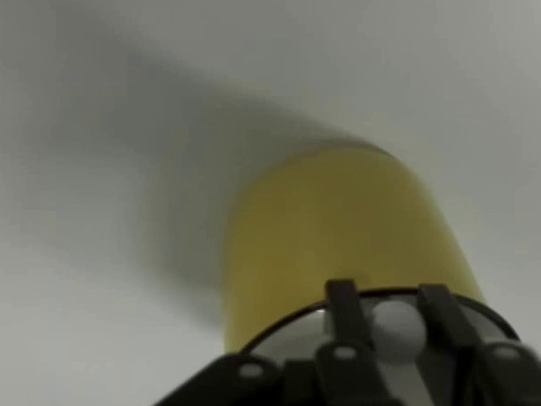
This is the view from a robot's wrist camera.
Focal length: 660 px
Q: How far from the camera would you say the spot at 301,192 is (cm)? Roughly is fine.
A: 22 centimeters.
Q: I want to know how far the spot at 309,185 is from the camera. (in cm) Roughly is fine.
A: 22 centimeters.
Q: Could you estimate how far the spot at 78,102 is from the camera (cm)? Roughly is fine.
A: 23 centimeters.
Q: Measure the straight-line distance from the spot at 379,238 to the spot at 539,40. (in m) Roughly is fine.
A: 0.10 meters.
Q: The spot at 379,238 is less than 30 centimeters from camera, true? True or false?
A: True.
